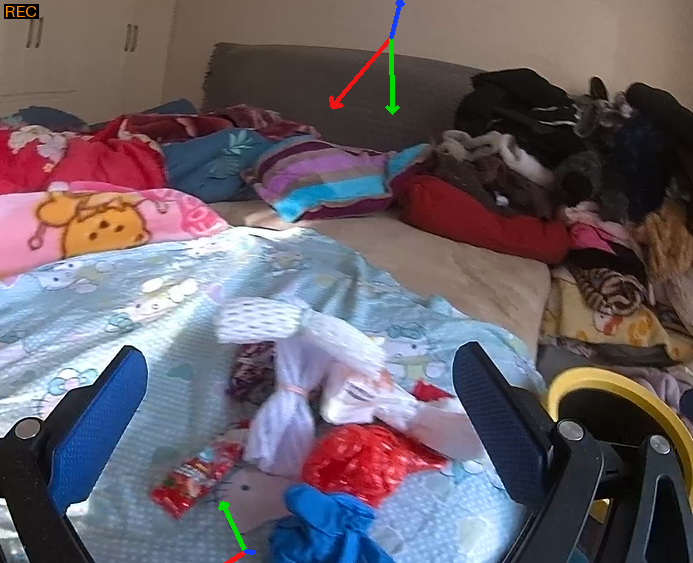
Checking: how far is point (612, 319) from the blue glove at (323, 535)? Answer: 100.3 cm
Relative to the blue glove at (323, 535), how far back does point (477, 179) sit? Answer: 82.7 cm
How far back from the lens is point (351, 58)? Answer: 167.7 cm
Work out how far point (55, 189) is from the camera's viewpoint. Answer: 46.1 cm
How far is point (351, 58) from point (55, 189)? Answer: 165.5 cm
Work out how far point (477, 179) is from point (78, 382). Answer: 104.8 cm
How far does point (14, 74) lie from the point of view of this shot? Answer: 139.4 cm
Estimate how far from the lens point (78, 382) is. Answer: 27.1 cm
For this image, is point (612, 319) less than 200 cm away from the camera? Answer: yep
